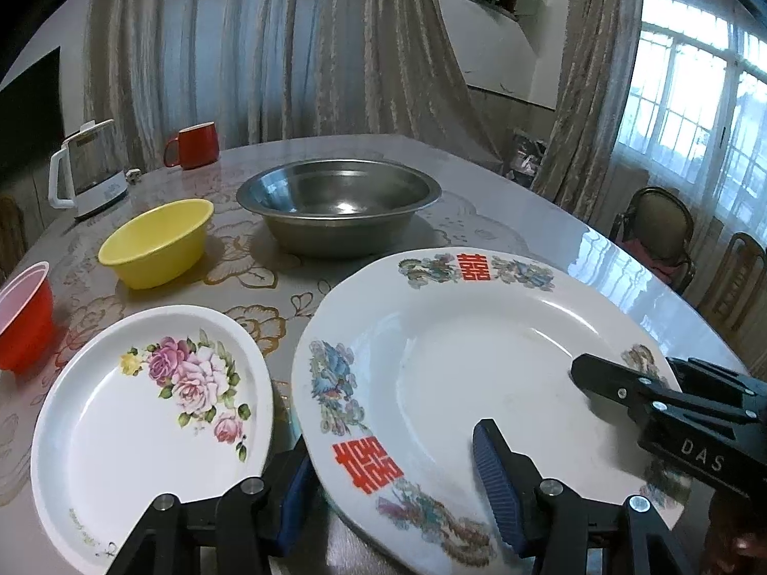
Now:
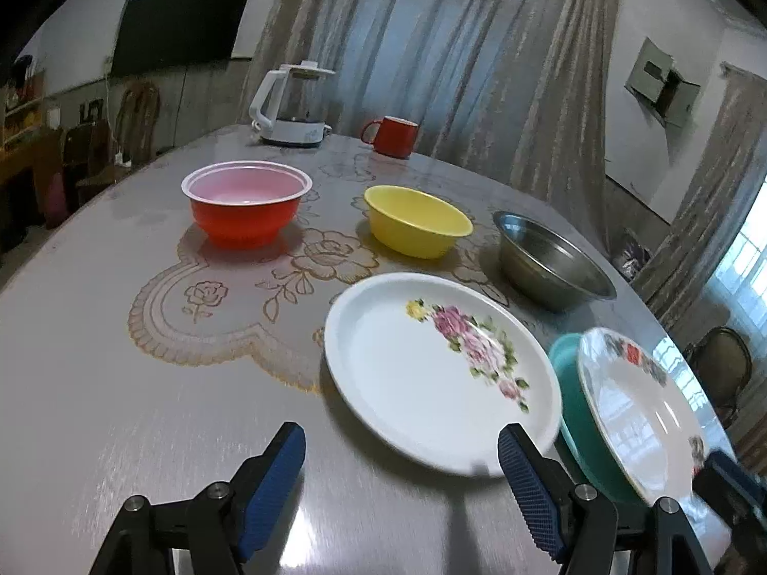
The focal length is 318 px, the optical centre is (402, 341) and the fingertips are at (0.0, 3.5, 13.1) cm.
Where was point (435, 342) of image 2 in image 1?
[149, 395]
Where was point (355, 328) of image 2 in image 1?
[70, 420]
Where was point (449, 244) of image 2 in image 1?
[197, 246]
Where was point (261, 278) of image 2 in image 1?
[35, 393]
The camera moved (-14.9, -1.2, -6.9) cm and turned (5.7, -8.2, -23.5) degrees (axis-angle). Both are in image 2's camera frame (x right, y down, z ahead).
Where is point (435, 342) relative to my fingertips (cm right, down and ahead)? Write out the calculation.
Match in image 1: (149, 395)
Lens distortion: too large to triangulate
Depth ≈ 21.7 cm
Right of the camera = (x - centre x) · depth / focal length = (435 - 402) · 21.7 / 318 = 2.3 cm
Down from the camera = (y - centre y) · depth / focal length = (342 - 341) · 21.7 / 318 = 0.1 cm
Offset = (right, down, depth) - fingertips = (2.3, 0.1, 21.7) - (0.0, 3.5, 13.1) = (2.3, -3.4, 8.6) cm
Between the fingers? no
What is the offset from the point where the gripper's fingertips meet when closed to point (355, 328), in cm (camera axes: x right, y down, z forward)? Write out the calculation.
Match in image 1: (70, 420)
Lens distortion: too large to triangulate
Depth ≈ 19.1 cm
Right of the camera = (x - centre x) · depth / focal length = (355 - 402) · 19.1 / 318 = -2.8 cm
Down from the camera = (y - centre y) · depth / focal length = (328 - 341) · 19.1 / 318 = -0.8 cm
Offset = (right, down, depth) - fingertips = (-2.8, -0.8, 19.1) - (0.0, 3.5, 13.1) = (-2.8, -4.3, 6.0) cm
Between the fingers? no
